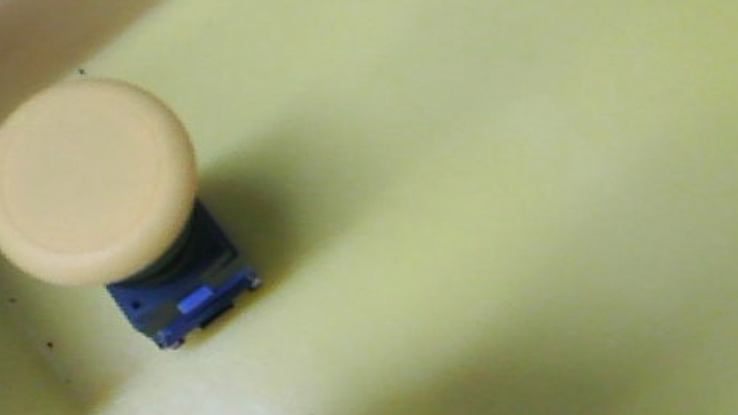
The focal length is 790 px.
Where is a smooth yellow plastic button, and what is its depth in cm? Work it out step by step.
Pixel: (91, 167)
Edge pixels: (88, 79), (88, 283)
Size in pixels = 283 - 79 = 204 px
Physical size ≈ 3.8 cm
Depth = focal length * physical size / size in pixels = 790 * 3.8 / 204 = 14.7 cm
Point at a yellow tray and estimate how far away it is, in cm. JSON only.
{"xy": [511, 150], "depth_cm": 21.8}
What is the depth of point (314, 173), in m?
0.221
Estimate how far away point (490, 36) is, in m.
0.226
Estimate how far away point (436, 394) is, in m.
0.205
